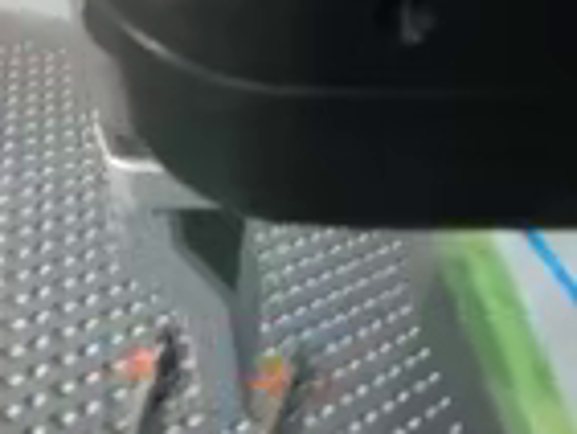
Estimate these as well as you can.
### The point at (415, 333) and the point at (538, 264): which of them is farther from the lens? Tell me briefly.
Farther: the point at (538, 264)

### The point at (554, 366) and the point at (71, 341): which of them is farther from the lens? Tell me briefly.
Farther: the point at (554, 366)

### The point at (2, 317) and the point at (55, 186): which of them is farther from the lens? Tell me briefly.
Farther: the point at (55, 186)

